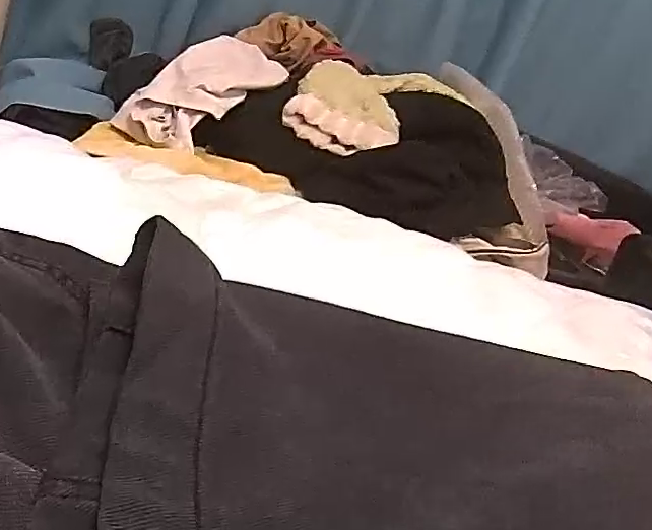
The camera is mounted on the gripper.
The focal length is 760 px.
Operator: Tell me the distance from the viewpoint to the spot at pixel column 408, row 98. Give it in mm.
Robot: approx. 1198 millimeters
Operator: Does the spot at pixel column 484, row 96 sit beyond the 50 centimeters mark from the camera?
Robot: yes
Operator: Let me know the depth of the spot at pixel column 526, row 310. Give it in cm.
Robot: approx. 52 centimeters
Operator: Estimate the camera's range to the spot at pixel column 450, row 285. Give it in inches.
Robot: approx. 19 inches
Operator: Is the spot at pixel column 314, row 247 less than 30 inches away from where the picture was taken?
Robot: yes
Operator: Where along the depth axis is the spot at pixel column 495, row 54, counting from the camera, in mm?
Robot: approx. 1568 millimeters
